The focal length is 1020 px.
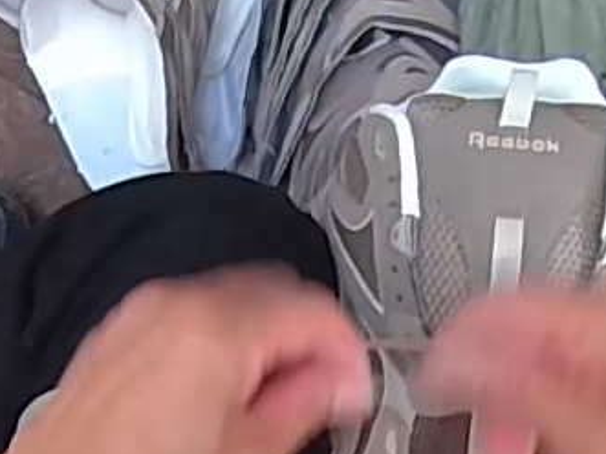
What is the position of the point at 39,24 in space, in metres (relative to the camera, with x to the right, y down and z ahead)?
(-0.212, -0.162, 0.802)

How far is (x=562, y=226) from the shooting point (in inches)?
15.64

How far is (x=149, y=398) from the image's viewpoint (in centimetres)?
27.4

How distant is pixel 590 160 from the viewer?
0.403m

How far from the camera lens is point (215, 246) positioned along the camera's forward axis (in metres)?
0.424

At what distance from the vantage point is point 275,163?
74.2cm

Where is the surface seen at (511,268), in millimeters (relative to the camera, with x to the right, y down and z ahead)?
(77, 15, 393)

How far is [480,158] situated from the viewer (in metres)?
0.403

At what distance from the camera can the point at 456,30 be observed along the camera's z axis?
0.722m

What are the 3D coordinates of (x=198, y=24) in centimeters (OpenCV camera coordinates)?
(-7.6, -14.6, 73.3)

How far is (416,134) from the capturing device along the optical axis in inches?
16.29

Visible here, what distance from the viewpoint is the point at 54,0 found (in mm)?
800
